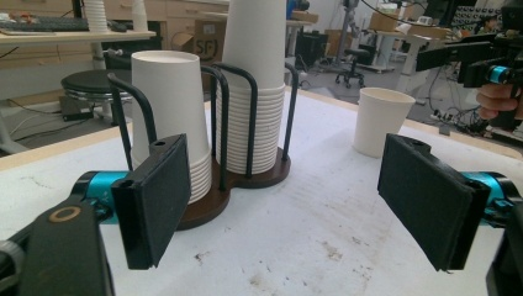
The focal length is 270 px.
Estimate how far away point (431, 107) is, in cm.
286.2
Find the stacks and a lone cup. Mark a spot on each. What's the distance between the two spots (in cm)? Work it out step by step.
Stacks: pixel (169, 105), depth ~ 21.2 cm
Lone cup: pixel (381, 121), depth ~ 37.4 cm
Difference across the image ~ 24.2 cm
Depth difference = 37.4 - 21.2 = 16.2 cm
Distance = sqrt(difference across the image**2 + depth difference**2) = sqrt(24.2**2 + 16.2**2) = 29.1 cm
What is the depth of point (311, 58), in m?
3.86
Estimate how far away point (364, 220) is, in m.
0.28
